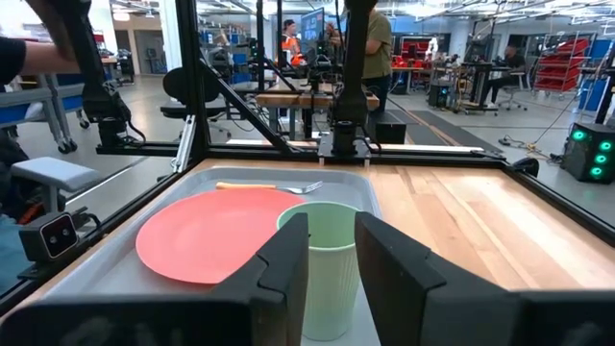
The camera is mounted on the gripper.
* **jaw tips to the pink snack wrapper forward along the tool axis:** not in view
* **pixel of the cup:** [326, 274]
